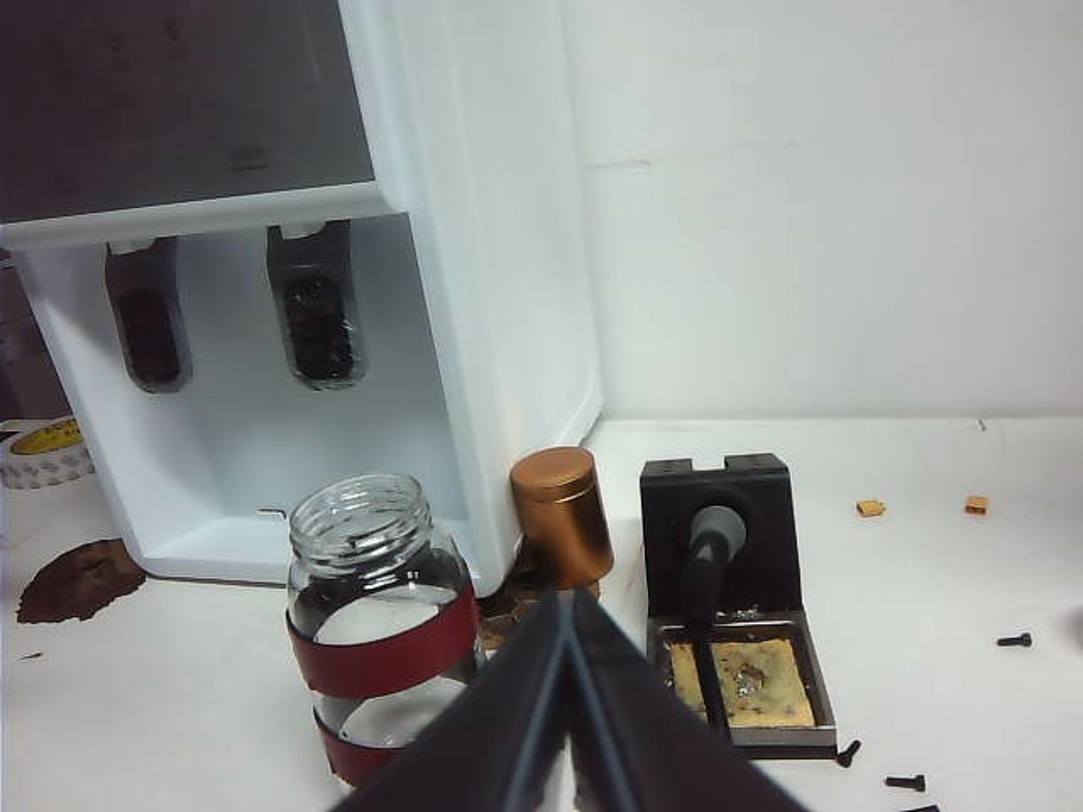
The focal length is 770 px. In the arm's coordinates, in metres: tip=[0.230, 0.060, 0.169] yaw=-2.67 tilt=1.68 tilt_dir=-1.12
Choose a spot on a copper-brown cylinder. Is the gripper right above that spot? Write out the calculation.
Copper-brown cylinder: pixel (562, 513)
Where the gripper would land: below the picture
Error right in the picture ≈ -0.007 m
Error up in the picture ≈ 0.274 m
Picture right, in the arm's axes = (cos(yaw), sin(yaw)) = (cos(-2.67), sin(-2.67)) = (-0.891, -0.454)
Picture up, in the arm's axes = (-sin(yaw), cos(yaw)) = (0.454, -0.891)
Move = error right × picture right + error up × picture up = -0.007 × (-0.891, -0.454) + 0.274 × (0.454, -0.891) = (0.131, -0.241) m
Goal = tip + move = (0.230, 0.060) + (0.131, -0.241) = (0.361, -0.181) m
Length of the move = √(0.131² + (-0.241)²) = 0.274 m
Lined up (within 0.02 m)? 0.274 ≥ 0.02, so no
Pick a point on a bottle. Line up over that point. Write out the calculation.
Bottle: pixel (376, 650)
Where the gripper would land: below the picture
Error right in the picture ≈ -0.060 m
Error up in the picture ≈ 0.119 m
Picture right, in the arm's axes = (cos(yaw), sin(yaw)) = (cos(-2.67), sin(-2.67)) = (-0.891, -0.454)
Picture up, in the arm's axes = (-sin(yaw), cos(yaw)) = (0.454, -0.891)
Move = error right × picture right + error up × picture up = -0.060 × (-0.891, -0.454) + 0.119 × (0.454, -0.891) = (0.107, -0.079) m
Goal = tip + move = (0.230, 0.060) + (0.107, -0.079) = (0.337, -0.019) m
Length of the move = √(0.107² + (-0.079)²) = 0.133 m
Already lined up (within 0.02 m)? 0.133 ≥ 0.02, so no
